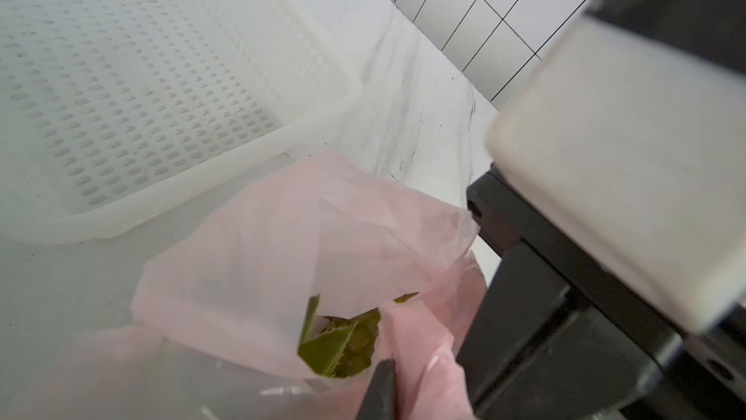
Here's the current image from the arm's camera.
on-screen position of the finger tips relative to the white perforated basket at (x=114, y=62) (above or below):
Below.
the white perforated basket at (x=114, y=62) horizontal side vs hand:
Left.
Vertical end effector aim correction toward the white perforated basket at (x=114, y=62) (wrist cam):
Up.
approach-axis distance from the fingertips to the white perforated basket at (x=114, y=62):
27 centimeters.
